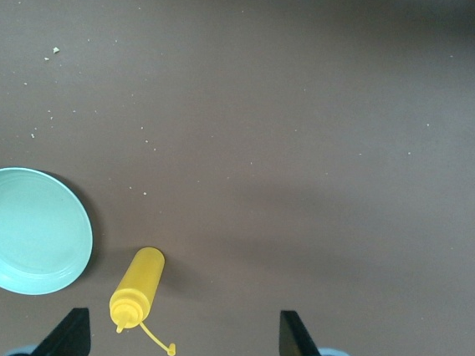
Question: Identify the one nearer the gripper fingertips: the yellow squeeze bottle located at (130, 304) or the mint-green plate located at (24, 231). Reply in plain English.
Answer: the yellow squeeze bottle

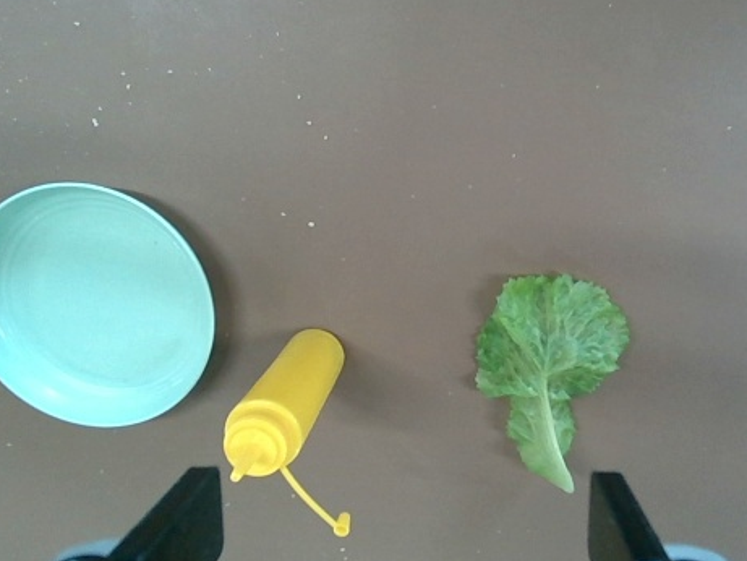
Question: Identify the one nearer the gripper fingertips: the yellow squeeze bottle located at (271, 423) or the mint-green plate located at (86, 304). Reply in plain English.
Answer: the yellow squeeze bottle

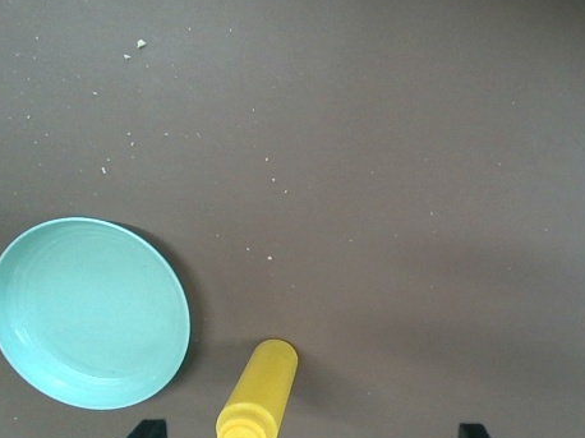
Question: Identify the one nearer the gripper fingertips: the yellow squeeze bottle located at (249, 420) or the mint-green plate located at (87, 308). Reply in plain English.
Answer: the yellow squeeze bottle

